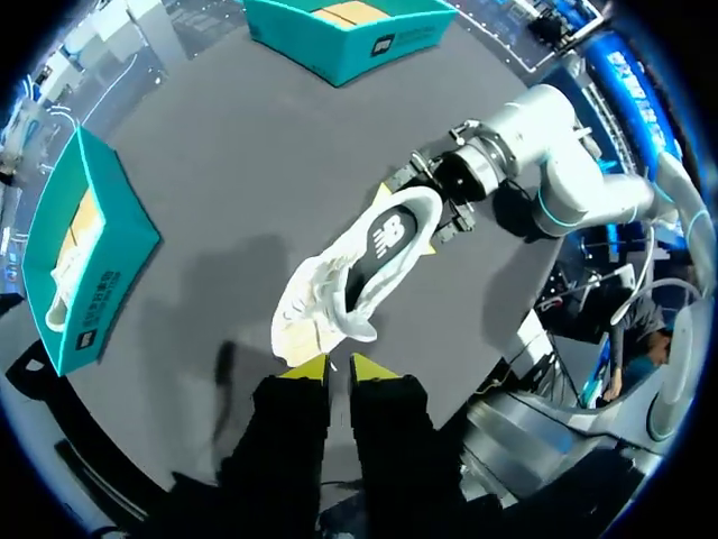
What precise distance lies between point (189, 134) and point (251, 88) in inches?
5.75

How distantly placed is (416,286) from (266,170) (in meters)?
0.303

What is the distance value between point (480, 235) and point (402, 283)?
0.182 metres

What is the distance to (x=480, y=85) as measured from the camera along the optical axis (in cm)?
40.5

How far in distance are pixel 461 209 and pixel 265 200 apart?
0.283 m

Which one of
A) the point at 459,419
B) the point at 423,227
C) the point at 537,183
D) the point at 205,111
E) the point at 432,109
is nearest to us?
the point at 423,227

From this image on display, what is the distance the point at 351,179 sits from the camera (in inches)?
13.97

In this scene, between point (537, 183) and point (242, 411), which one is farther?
point (537, 183)

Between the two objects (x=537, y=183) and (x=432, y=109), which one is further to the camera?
(x=537, y=183)

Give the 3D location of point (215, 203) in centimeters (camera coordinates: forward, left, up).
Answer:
(32.2, 21.3, 10.2)

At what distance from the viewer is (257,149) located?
1.085 ft

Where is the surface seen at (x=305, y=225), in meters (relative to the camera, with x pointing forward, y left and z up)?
(0.344, 0.068, 0.065)

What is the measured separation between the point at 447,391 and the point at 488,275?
0.757 ft

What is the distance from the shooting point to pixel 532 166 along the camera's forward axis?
42.3cm

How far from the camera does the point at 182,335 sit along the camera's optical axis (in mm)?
310

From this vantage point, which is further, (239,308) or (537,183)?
(537,183)

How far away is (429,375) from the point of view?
1.221 feet

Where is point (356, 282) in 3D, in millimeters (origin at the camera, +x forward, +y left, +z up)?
(326, -7, -19)

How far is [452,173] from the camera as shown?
252mm

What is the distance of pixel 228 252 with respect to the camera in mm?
326

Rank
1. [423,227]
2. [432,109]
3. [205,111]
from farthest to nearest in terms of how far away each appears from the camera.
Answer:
1. [432,109]
2. [205,111]
3. [423,227]

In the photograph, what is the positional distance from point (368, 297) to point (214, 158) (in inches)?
13.11

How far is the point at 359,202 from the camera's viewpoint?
357mm
